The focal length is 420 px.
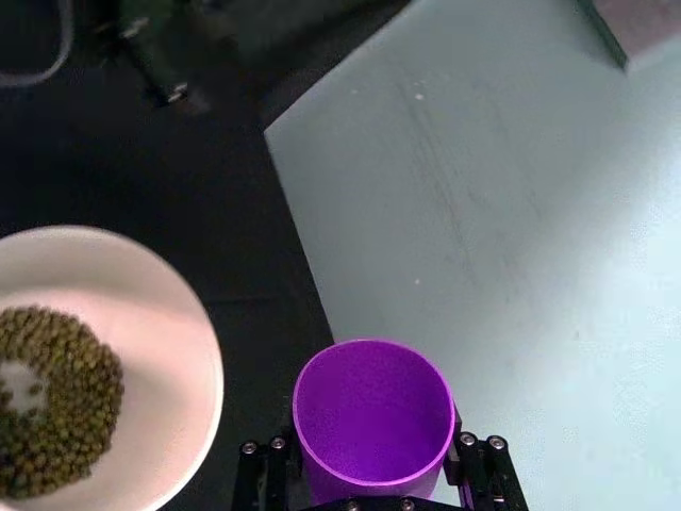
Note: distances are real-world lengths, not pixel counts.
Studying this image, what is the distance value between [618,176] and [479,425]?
1.498 feet

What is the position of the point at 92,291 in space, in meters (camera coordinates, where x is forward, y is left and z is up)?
(0.231, 0.138, -0.020)

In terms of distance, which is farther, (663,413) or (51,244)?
(663,413)

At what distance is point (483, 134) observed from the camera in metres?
0.73

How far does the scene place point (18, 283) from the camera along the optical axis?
197 mm

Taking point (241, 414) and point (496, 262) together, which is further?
point (496, 262)

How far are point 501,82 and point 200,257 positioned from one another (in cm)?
61.1

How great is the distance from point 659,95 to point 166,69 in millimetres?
696

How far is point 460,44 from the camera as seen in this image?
0.76m

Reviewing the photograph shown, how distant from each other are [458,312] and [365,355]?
60.4 centimetres

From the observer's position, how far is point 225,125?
50.0cm

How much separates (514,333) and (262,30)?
707mm

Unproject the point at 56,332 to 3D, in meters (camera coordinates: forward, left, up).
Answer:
(0.227, 0.154, -0.042)

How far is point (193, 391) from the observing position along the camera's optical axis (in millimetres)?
235

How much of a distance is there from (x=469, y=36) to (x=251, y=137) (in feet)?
1.56

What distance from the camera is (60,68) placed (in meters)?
0.33

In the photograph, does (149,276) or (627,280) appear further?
(627,280)

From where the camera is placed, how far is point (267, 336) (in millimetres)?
408

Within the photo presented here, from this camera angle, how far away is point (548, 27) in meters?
0.70

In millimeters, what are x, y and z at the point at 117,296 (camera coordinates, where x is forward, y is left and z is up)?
(239, 127, -23)

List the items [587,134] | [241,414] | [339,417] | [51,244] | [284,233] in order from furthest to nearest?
[587,134] > [284,233] > [241,414] > [51,244] > [339,417]

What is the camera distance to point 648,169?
61.9cm

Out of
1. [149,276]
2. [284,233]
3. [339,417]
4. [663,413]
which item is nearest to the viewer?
[339,417]
